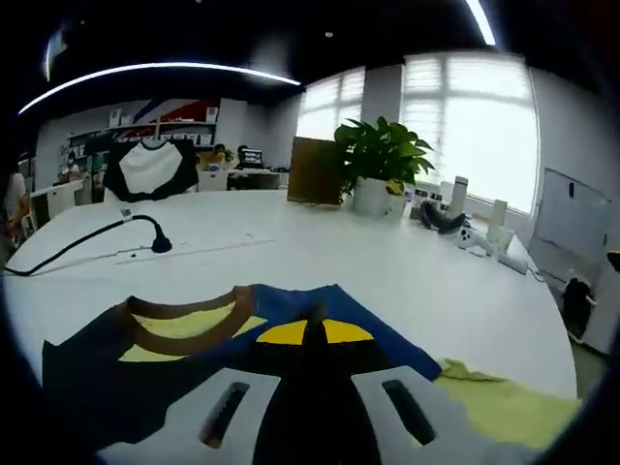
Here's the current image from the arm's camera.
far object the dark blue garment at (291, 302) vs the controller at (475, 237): controller
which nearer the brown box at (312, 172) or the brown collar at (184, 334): brown collar
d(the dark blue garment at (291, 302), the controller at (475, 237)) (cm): 52.8
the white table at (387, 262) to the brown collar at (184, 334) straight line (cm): 31.6
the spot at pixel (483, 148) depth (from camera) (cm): 141.5
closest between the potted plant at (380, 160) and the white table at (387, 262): white table
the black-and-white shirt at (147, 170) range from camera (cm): 62.4
